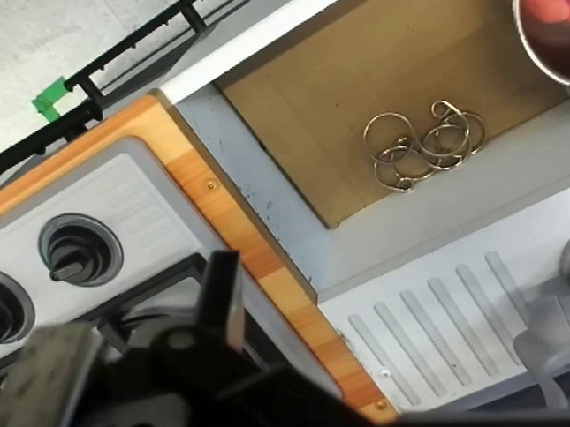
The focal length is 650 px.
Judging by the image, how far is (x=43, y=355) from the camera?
0.107 meters

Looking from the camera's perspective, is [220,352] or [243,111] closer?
[220,352]

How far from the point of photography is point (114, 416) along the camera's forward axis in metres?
0.111

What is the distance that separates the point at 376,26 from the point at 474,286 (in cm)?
16.9

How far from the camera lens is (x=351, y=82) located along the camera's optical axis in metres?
0.417

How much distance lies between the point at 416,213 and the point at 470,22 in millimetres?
124

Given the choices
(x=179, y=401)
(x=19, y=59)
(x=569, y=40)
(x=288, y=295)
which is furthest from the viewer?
(x=19, y=59)

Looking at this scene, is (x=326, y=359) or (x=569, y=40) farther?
(x=326, y=359)

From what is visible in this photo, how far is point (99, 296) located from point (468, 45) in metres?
0.275

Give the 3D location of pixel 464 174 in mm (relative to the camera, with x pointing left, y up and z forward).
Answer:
(-119, 26, 423)

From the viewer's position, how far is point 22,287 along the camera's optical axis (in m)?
0.403

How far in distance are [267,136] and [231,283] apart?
31.0 centimetres

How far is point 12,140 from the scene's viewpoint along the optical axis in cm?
104.2

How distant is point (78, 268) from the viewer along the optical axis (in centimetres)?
38.1

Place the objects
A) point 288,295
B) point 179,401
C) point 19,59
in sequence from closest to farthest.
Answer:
1. point 179,401
2. point 288,295
3. point 19,59

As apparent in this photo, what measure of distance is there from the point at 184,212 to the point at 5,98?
759 millimetres

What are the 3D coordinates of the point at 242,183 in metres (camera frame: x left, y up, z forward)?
(0.025, 0.018, 0.391)

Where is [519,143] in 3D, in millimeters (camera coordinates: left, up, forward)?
(-151, 45, 410)

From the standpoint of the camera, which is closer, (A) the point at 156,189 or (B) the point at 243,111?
(A) the point at 156,189

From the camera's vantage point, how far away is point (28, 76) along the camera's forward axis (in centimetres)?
98.1

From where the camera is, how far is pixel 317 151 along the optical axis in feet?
1.456

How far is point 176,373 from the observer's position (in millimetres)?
105

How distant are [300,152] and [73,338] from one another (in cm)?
34.0
